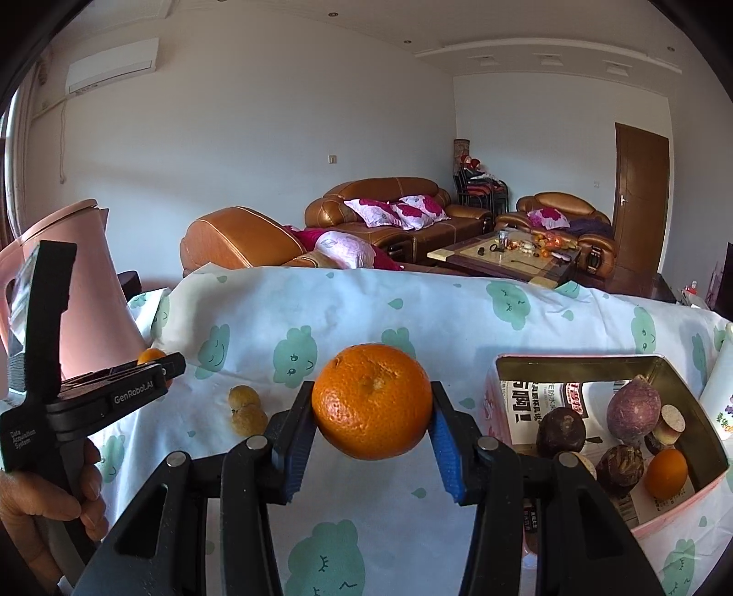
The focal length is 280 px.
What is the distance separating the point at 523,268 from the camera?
1.395m

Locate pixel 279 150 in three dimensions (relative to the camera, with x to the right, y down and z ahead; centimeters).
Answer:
(-80.8, -148.5, 211.7)

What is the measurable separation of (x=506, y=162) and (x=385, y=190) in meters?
2.279

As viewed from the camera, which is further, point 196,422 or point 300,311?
point 300,311

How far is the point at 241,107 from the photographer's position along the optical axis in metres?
1.702

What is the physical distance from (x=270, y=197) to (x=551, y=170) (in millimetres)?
3758

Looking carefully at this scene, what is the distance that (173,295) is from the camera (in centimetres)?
29.5

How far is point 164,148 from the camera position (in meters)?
1.407

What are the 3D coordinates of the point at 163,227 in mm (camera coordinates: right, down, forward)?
(-1574, -673, 1644)

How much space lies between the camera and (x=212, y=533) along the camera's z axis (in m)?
0.111

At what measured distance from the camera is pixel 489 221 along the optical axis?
324.4 cm

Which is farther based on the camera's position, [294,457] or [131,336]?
[131,336]

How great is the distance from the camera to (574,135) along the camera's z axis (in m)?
2.560

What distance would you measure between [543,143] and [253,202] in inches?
154.99

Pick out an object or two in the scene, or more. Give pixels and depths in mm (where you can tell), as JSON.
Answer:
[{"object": "coffee table", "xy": [503, 256], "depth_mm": 1575}, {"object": "open pink tin box", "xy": [686, 394]}]

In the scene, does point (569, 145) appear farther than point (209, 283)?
Yes

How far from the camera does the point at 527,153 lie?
10.478ft

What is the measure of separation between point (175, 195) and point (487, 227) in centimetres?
338.5
